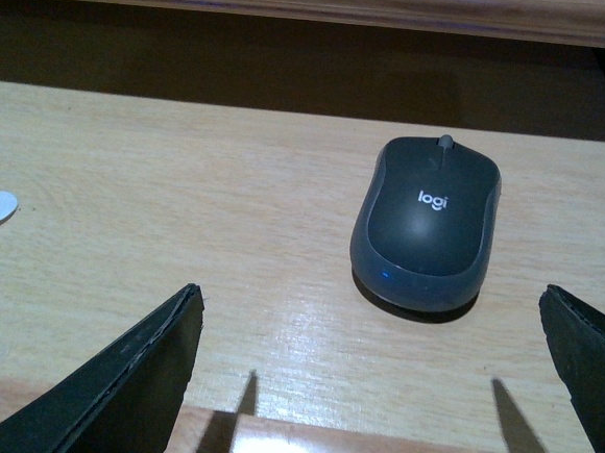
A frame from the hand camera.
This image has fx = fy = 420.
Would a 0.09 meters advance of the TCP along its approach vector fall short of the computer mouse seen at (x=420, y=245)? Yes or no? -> no
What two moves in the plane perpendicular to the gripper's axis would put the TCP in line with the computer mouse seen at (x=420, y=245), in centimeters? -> Shift 2.4 centimeters to the right and 2.0 centimeters down.
